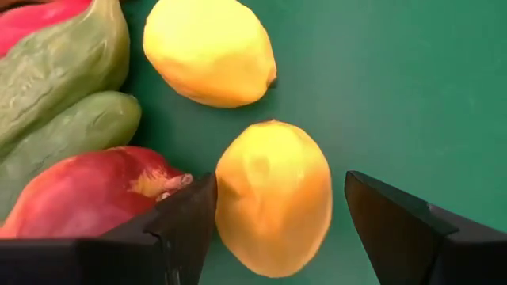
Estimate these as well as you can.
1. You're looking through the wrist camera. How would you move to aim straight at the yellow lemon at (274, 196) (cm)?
Left: 0.1 cm / down: 0.2 cm
